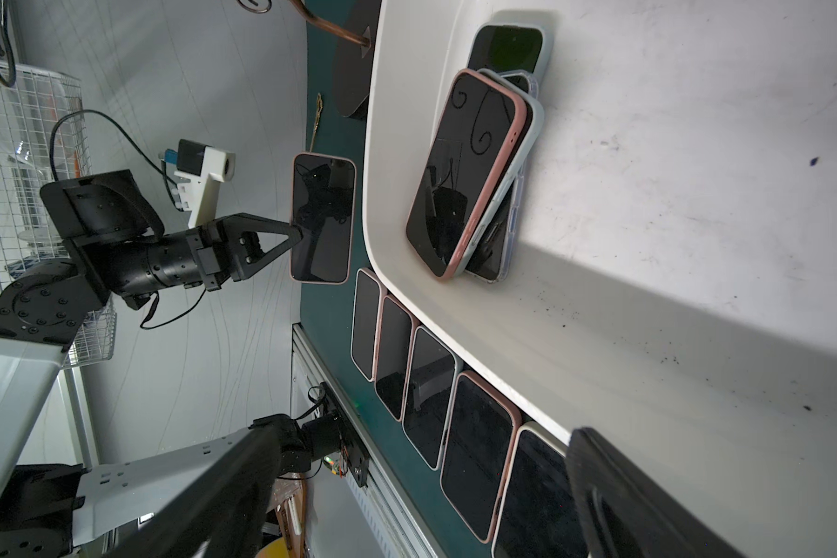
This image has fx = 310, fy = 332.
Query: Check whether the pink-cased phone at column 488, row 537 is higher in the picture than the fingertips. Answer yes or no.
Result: No.
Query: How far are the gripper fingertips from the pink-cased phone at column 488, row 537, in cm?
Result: The gap is 28.9 cm.
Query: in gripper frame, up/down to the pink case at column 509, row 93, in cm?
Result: Approximately 9.4 cm up.
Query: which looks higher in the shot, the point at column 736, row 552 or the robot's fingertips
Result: In the shot, the robot's fingertips appear higher than the point at column 736, row 552.
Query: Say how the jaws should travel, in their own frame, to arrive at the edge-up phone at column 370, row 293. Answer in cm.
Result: It's 6.7 cm left, 14.0 cm down and 33.1 cm forward.
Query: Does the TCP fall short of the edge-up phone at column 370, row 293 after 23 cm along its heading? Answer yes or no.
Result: yes
